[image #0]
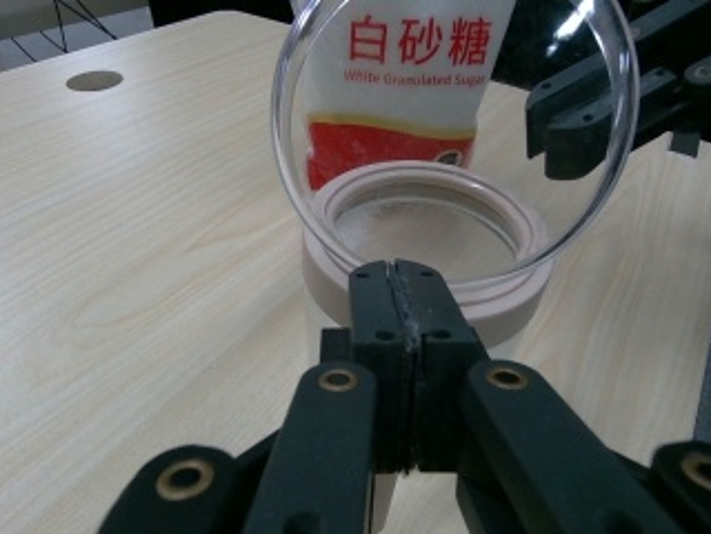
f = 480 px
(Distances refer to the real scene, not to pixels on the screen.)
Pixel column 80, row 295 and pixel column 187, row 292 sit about 2.1 inches from each other.
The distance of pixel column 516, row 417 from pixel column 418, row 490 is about 5.4 inches.
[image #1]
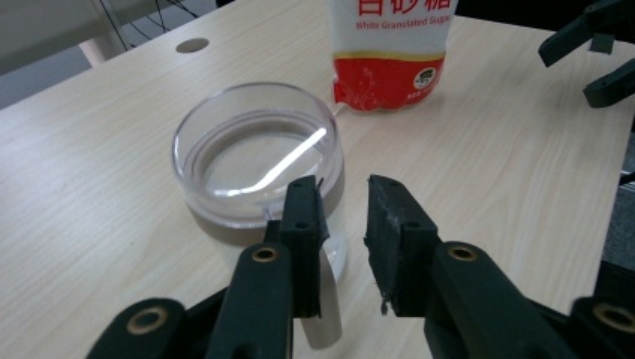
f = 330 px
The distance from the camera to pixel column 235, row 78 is 15.5 inches.
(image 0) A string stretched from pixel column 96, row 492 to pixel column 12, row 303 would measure 4.7 inches.
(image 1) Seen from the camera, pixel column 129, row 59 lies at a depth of 17.8 inches.
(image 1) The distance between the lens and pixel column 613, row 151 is 10.3 inches.
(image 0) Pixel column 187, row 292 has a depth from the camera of 9.9 inches.
